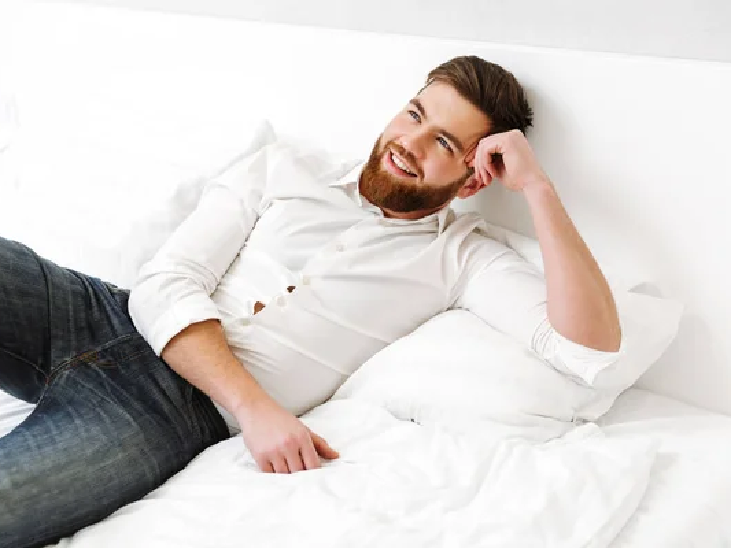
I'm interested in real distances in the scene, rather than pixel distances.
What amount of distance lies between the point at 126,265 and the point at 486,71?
0.78m

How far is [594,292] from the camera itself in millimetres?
1242

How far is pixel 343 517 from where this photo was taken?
1036 mm

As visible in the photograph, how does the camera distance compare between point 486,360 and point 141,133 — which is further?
point 141,133

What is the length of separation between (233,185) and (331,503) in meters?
0.73

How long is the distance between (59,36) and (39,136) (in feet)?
1.69

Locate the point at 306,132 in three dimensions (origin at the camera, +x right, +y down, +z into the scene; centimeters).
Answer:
(-13, -31, 186)

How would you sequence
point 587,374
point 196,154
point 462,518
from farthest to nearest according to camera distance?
point 196,154, point 587,374, point 462,518

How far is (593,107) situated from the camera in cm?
139

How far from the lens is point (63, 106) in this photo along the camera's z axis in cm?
232

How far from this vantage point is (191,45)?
206 cm

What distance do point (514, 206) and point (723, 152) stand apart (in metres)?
0.38

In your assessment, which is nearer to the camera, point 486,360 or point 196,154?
point 486,360

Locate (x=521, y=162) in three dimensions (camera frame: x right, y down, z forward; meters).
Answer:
(0.25, -0.18, 1.36)

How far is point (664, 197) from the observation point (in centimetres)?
135

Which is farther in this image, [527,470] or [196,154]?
[196,154]

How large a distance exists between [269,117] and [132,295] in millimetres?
659

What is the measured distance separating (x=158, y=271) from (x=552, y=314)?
25.9 inches

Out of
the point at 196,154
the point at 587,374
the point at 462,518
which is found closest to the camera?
the point at 462,518

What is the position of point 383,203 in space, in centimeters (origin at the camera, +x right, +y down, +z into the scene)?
(3, -13, 151)

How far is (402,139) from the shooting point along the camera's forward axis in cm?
148

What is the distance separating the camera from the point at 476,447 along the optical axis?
3.80 feet

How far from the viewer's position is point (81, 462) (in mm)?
1171
